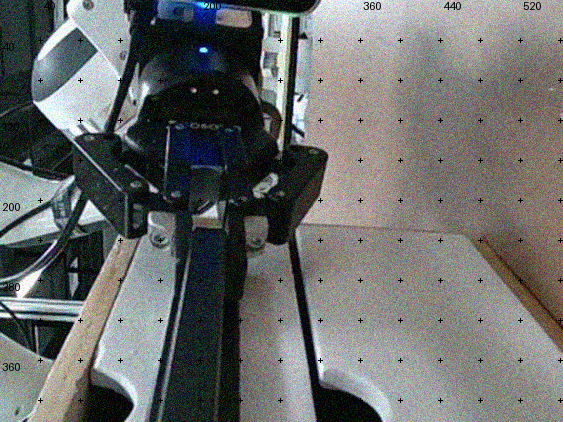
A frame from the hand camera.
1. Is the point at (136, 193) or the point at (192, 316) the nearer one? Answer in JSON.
{"result": "point at (192, 316)"}
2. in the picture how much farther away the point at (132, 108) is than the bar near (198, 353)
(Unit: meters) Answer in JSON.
{"result_m": 0.200}
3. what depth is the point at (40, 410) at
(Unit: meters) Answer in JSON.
{"result_m": 0.186}
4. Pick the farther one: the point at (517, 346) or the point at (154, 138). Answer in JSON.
{"result": "point at (154, 138)"}
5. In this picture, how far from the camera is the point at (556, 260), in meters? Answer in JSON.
{"result_m": 0.281}
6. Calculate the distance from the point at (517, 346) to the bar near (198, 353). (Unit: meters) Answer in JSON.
{"result_m": 0.136}
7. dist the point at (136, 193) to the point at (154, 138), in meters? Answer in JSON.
{"result_m": 0.046}
